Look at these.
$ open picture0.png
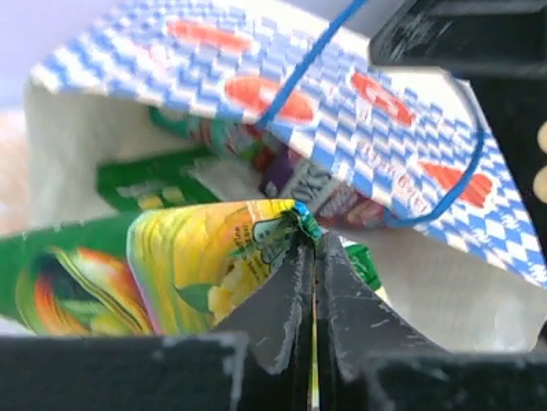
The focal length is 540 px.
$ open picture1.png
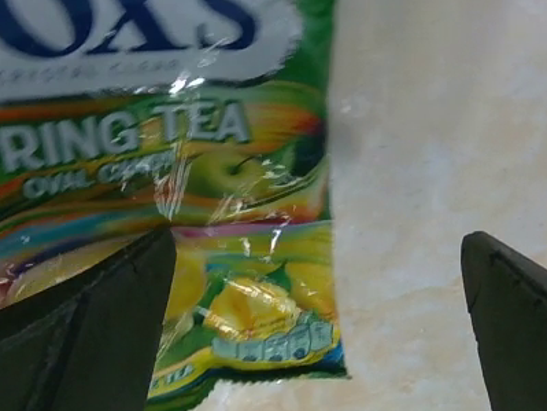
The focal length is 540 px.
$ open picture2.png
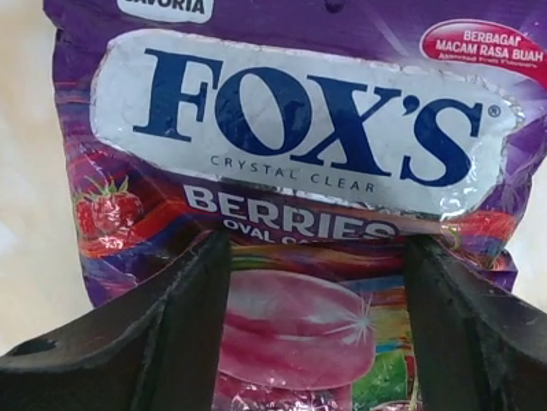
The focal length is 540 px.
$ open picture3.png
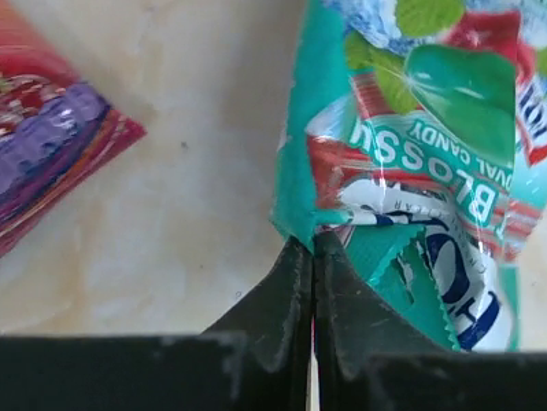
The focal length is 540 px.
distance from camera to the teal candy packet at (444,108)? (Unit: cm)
It's 15.1 centimeters away.

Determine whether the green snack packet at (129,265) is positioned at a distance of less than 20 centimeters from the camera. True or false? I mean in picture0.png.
true

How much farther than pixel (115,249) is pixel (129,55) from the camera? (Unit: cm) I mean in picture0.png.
9.8 centimeters.

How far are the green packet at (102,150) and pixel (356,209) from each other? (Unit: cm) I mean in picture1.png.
9.1 centimeters or so.

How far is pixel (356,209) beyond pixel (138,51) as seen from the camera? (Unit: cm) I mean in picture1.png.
Close to 6.2 centimeters.

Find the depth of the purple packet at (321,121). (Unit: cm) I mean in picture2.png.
Approximately 11.6 centimeters.

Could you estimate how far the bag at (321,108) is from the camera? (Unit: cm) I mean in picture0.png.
About 28.8 centimeters.

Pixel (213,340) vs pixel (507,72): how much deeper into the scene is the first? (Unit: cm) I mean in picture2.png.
by 2.1 centimeters

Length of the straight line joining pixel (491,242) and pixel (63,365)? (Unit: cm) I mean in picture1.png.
Best guess: 9.9 centimeters.

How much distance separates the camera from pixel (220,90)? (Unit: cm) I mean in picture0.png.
The camera is 26.4 centimeters from pixel (220,90).

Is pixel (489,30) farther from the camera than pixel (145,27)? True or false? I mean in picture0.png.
false

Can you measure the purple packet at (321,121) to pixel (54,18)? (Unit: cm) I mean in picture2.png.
It's about 6.9 centimeters.

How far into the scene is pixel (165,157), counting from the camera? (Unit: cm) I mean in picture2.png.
I'd estimate 12.3 centimeters.

